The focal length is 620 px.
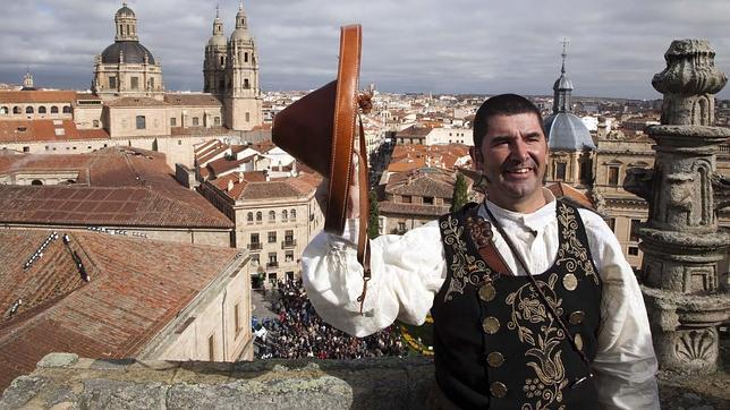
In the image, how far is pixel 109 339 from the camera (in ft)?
28.8

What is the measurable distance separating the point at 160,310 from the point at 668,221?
28.2 ft

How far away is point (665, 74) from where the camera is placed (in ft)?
11.6

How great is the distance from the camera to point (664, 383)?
336 centimetres

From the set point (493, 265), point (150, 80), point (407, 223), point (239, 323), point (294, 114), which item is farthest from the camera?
point (150, 80)

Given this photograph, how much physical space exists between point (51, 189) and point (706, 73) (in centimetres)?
2536

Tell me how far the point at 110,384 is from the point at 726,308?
3.43 meters

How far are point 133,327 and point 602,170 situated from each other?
2895 cm

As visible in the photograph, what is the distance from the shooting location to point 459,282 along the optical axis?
7.87 ft

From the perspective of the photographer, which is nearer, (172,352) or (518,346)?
(518,346)

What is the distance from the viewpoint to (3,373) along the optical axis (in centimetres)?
719

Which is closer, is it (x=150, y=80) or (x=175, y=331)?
(x=175, y=331)

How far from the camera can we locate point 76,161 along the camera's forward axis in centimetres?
3866

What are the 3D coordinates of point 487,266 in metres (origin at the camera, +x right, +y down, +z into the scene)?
(0.48, 0.24, 2.42)

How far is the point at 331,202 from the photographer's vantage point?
6.48ft

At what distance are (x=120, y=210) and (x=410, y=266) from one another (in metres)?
22.1

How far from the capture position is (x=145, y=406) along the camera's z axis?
335 centimetres

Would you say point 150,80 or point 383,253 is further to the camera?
point 150,80

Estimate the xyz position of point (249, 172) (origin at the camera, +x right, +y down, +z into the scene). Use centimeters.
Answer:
(-711, -200, 3822)

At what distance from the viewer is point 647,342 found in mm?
2545

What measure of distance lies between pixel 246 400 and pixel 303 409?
1.03ft

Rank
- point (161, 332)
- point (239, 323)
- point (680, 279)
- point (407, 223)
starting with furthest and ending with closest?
point (407, 223)
point (239, 323)
point (161, 332)
point (680, 279)

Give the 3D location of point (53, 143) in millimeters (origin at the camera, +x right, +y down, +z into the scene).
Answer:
(-28517, -5662, 56688)
